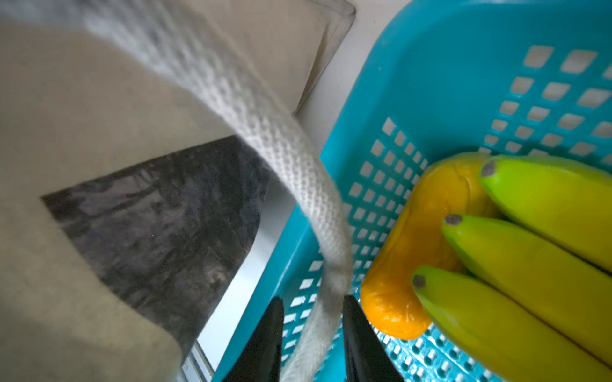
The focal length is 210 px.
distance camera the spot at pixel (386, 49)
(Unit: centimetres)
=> Approximately 9.2 centimetres.
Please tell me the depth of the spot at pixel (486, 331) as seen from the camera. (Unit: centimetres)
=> That's 9.2 centimetres.
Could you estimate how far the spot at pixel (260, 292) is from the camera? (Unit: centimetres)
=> The spot at pixel (260, 292) sits about 11.3 centimetres away.
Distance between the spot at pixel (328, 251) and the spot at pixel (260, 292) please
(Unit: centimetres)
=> Somewhere around 4.7 centimetres.
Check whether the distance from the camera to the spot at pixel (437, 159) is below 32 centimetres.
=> yes
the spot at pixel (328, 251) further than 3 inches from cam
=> yes
